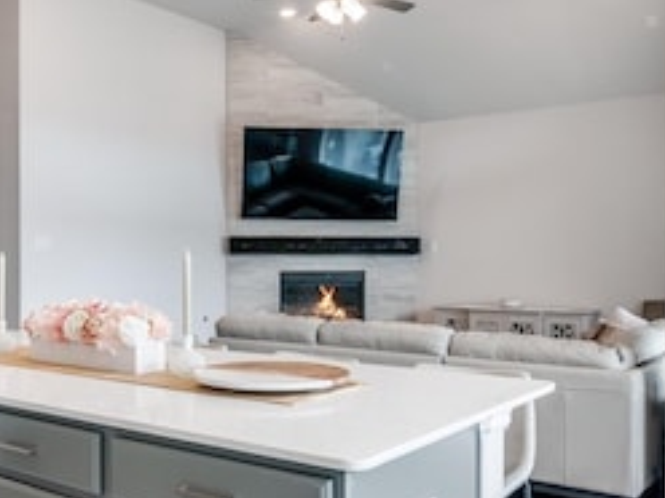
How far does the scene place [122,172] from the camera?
22.4ft

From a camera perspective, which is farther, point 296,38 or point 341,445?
point 296,38

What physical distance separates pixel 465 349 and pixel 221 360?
6.19 ft

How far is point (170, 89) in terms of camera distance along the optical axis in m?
7.35

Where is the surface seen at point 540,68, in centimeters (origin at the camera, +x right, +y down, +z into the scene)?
(187, -167, 758)

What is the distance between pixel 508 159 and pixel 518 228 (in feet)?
2.40

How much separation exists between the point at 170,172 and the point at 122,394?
5626 mm

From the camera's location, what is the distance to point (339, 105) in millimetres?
8449

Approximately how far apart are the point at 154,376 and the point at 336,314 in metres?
6.10

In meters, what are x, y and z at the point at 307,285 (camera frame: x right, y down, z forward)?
(-0.31, 0.39, 8.27)

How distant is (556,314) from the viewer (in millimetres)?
7876

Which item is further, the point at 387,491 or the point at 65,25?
the point at 65,25

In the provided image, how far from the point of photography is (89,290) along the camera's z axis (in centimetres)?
648

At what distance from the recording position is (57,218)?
244 inches

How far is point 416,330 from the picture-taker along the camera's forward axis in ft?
13.8

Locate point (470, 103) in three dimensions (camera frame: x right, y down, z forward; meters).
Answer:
(1.36, -1.50, 8.32)

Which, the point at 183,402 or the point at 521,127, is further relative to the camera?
the point at 521,127

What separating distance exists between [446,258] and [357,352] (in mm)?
4556

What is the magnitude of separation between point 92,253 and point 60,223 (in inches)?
16.5

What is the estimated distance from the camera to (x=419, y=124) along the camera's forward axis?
879 centimetres

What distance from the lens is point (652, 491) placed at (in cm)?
411

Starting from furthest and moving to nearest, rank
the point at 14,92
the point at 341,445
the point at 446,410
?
the point at 14,92 > the point at 446,410 > the point at 341,445

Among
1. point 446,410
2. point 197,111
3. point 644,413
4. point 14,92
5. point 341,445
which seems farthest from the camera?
point 197,111
